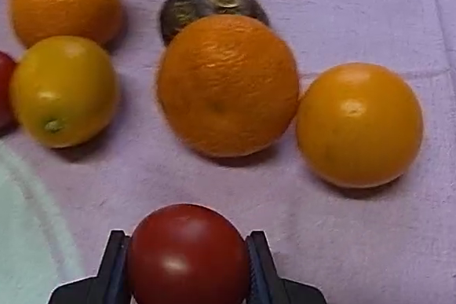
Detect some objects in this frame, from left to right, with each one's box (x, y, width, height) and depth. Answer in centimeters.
- yellow-orange round fruit: [9, 36, 110, 112]; 14.5 cm
- yellow-orange round fruit: [156, 16, 143, 142]; 13.3 cm
- yellow-orange round fruit: [296, 63, 127, 126]; 12.4 cm

